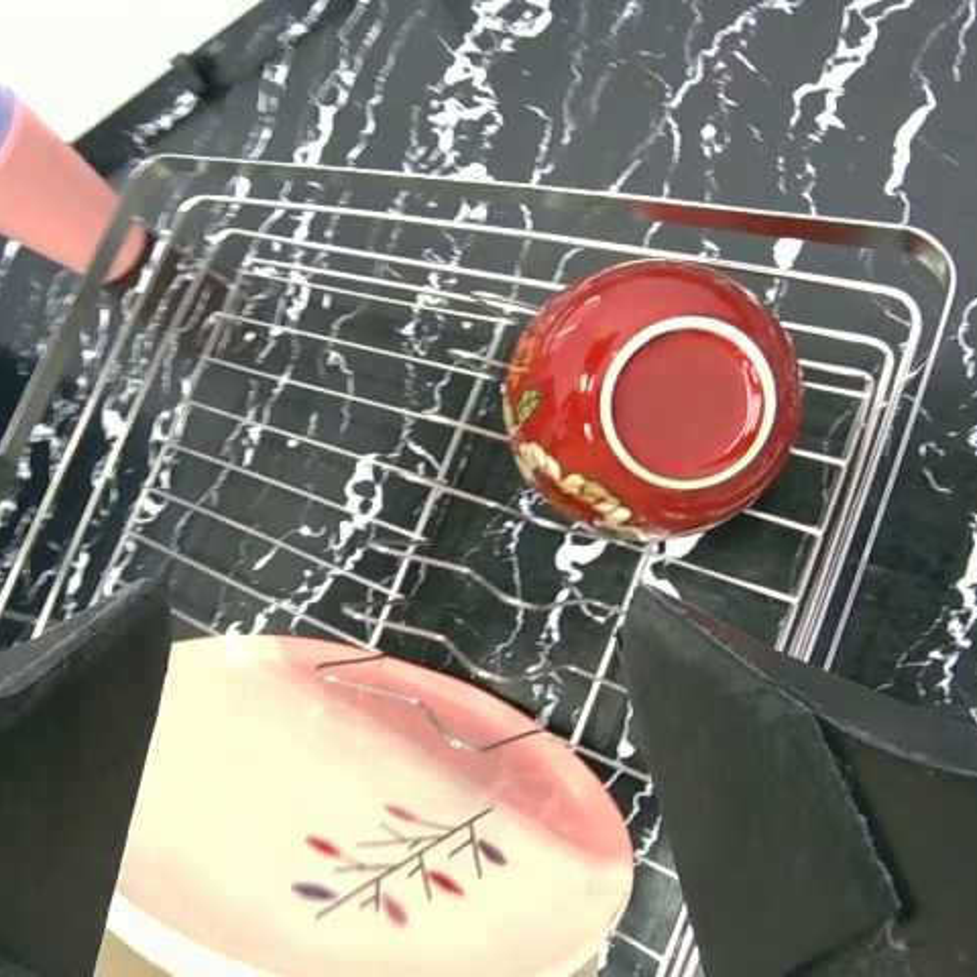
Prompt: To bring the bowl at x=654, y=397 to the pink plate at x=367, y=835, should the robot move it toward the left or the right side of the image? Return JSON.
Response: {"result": "left"}

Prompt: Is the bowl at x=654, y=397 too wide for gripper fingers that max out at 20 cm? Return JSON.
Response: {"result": false}

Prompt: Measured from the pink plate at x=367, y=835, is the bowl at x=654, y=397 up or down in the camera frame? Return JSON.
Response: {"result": "up"}

